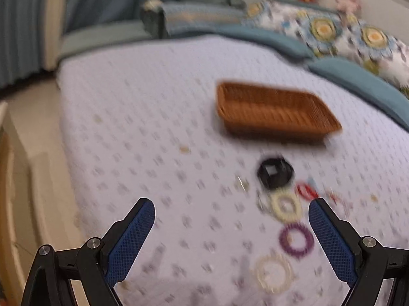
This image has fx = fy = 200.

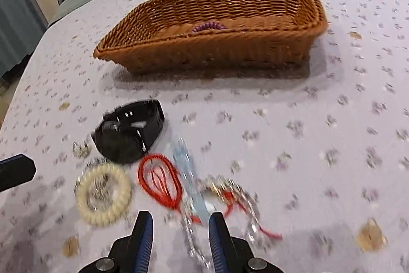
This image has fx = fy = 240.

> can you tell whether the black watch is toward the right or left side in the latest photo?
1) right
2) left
2)
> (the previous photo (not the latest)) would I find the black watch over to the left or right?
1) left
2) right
2)
